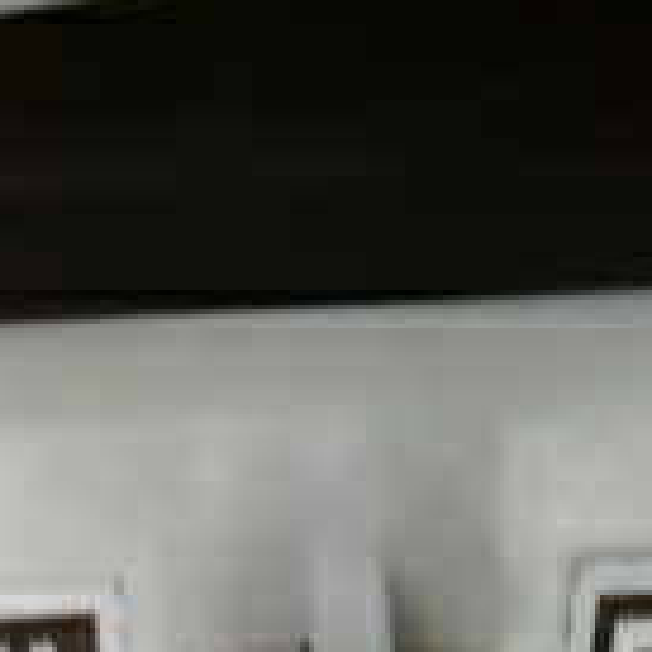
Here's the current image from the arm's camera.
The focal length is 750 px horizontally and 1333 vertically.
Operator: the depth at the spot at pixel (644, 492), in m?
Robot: 0.069 m from the camera.
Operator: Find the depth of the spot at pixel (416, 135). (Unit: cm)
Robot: Maybe 8.1 cm.
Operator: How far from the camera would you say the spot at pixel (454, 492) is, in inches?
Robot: It's 2.7 in away.
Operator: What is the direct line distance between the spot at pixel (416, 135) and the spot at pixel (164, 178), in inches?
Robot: About 1.1 in apart.
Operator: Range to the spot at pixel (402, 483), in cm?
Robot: I'd say 6.7 cm.
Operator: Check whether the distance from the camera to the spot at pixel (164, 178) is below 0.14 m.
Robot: yes
